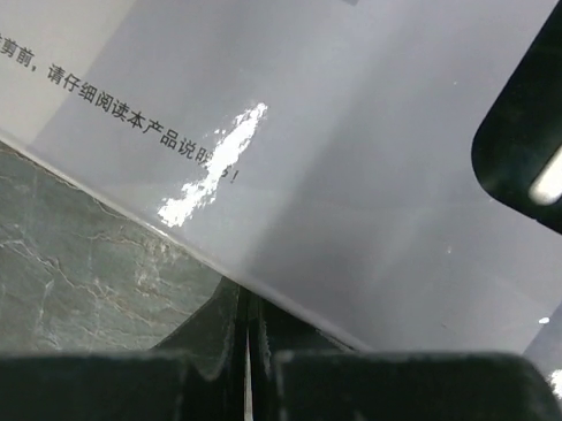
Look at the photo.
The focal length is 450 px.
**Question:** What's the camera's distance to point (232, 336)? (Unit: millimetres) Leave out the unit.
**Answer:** 86

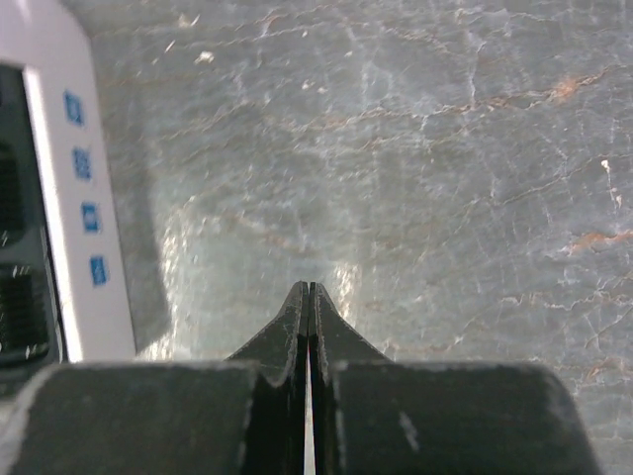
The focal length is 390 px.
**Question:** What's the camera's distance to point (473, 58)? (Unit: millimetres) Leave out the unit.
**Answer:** 246

